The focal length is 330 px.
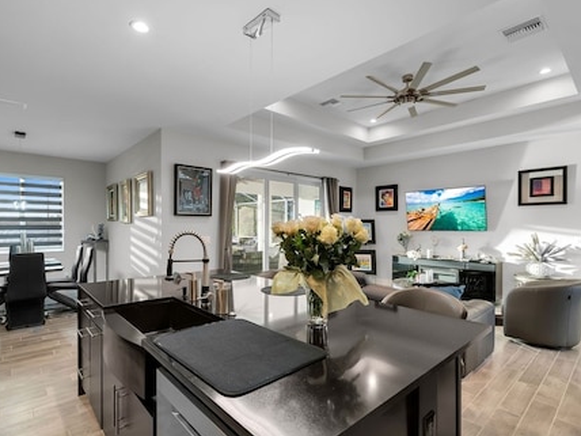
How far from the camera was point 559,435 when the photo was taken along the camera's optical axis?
207 cm

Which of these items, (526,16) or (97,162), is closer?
(526,16)

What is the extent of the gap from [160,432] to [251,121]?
154 inches

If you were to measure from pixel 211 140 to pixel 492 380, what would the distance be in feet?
14.0

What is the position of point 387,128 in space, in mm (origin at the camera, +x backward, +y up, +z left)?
(-5624, 1503, -1622)

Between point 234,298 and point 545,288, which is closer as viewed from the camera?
point 234,298

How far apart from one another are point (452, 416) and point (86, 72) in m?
3.45

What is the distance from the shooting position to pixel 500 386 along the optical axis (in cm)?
265

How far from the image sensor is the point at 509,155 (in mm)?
5268

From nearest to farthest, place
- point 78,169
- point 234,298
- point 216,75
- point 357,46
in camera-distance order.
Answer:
point 234,298, point 357,46, point 216,75, point 78,169

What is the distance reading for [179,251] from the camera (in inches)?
170

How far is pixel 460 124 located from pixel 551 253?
2.24 m

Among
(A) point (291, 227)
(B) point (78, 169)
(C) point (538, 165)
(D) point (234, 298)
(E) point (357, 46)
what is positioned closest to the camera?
(A) point (291, 227)

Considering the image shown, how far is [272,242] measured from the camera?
567cm

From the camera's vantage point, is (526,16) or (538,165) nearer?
(526,16)

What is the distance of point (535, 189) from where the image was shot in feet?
16.4

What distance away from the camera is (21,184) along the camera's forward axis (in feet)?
19.2

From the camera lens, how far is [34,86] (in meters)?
2.98

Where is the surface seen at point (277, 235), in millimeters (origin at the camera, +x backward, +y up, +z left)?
(-1312, -74, 56)

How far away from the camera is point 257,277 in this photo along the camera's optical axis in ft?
9.23

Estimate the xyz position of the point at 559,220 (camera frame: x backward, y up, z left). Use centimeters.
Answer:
(-480, -5, -383)

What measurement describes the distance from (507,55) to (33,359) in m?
5.49

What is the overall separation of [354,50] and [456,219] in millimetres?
4234
